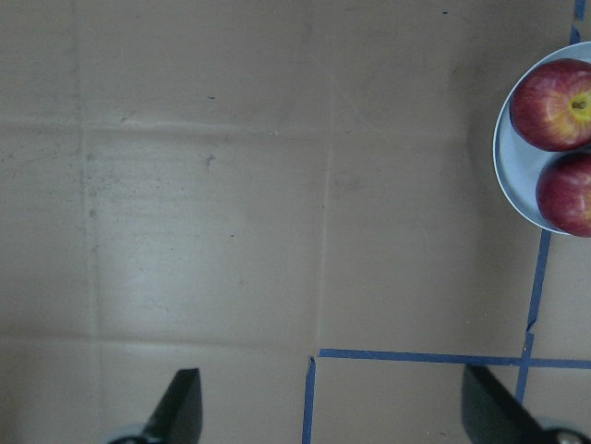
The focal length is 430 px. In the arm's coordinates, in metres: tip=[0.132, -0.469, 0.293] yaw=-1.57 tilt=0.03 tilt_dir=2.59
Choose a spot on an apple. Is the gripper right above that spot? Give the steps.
Apple: pixel (550, 101)
Going straight down, the gripper lands at: (315, 242)
Error right in the image ≈ 0.196 m
Error up in the image ≈ 0.129 m
Image right, in the arm's axes = (cos(yaw), sin(yaw)) = (cos(-1.57), sin(-1.57)) = (0.001, -1.000)
Image up, in the arm's axes = (-sin(yaw), cos(yaw)) = (1.000, 0.001)
Move = error right · image right + error up · image up = 0.196 · (0.001, -1.000) + 0.129 · (1.000, 0.001) = (0.129, -0.196) m
Target = tip + move = (0.132, -0.469) + (0.129, -0.196) = (0.261, -0.665) m
Distance to move = √(0.129² + (-0.196)²) = 0.235 m
Lined up (within 0.02 m)? 0.235 ≥ 0.02, so no
